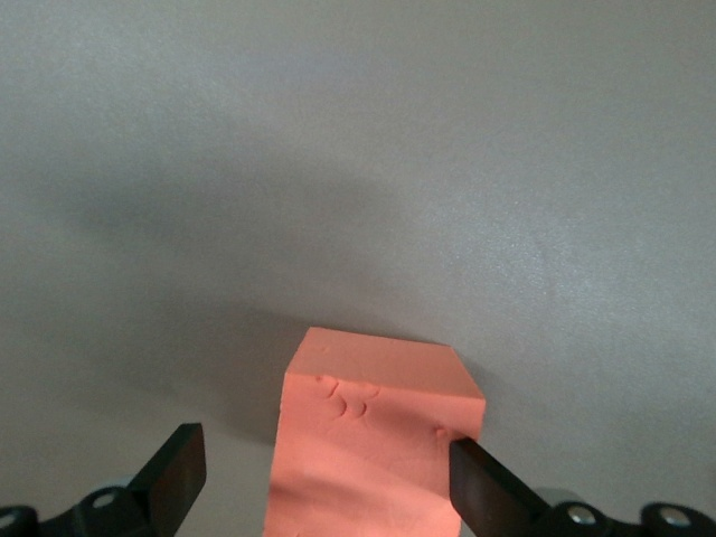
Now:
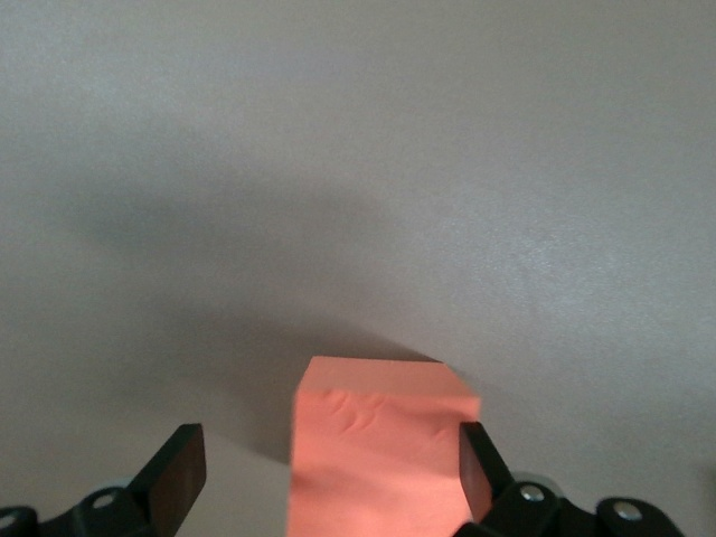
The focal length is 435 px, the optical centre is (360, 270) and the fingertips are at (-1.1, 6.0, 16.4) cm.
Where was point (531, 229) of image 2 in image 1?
[555, 205]
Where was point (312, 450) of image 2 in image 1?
[295, 448]
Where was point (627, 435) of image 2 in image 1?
[642, 433]
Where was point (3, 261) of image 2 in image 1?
out of view
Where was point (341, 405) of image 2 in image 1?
[332, 394]
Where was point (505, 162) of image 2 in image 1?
[530, 129]
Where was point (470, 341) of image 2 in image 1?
[480, 323]
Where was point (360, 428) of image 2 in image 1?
[350, 422]
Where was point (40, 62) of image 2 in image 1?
out of view
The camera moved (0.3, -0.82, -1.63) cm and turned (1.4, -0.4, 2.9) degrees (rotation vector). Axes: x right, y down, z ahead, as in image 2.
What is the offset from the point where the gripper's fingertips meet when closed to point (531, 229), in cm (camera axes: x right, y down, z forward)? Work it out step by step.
Same point in image 1: (555, 205)
Lens distortion: small
Corrected for the turn = (555, 205) rotated by (-1.4, 0.4, -2.9) degrees = (555, 206)
Parallax in x = 555 - 531 = 24 px
Pixels from centre = 555 - 360 = 195 px
Depth = (focal length × move right - pixels from centre × move ahead) / parallax = (435 × 0.3 - 195 × (-1.63)) / 24 = (130.5 - (-317.85)) / 24 = 448.35 / 24 = 18.7 cm
Right of the camera = (x - centre x) × depth / focal length = (531 - 360) × 18.7 / 435 = 7.4 cm
Down from the camera = (y - centre y) × depth / focal length = (229 - 270) × 18.7 / 435 = -1.8 cm
From the fingertips = (right, down, depth) - fingertips = (7.4, -1.8, 18.7) - (-1.1, 6.0, 16.4) = (8.5, -7.8, 2.3) cm
If I closed now, would that point be between the fingertips? no
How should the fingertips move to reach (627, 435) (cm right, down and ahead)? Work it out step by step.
Same point in image 1: (642, 433)
Lens distortion: small
Corrected for the turn = (642, 433) rotated by (-1.4, 0.4, -2.9) degrees = (657, 431)
Parallax in x = 657 - 627 = 30 px
Pixels from centre = 657 - 360 = 297 px
Depth = (focal length × move right - pixels from centre × move ahead) / parallax = (435 × 0.3 - 297 × (-1.63)) / 30 = (130.5 - (-484.11)) / 30 = 614.61 / 30 = 20.5 cm
Right of the camera ≈ 12.7 cm
Down from the camera ≈ 7.9 cm
From the fingertips = (right, down, depth) - fingertips = (12.7, 7.9, 20.5) - (-1.1, 6.0, 16.4) = (13.8, 1.9, 4.1) cm
If I closed now, would that point be between the fingertips? no
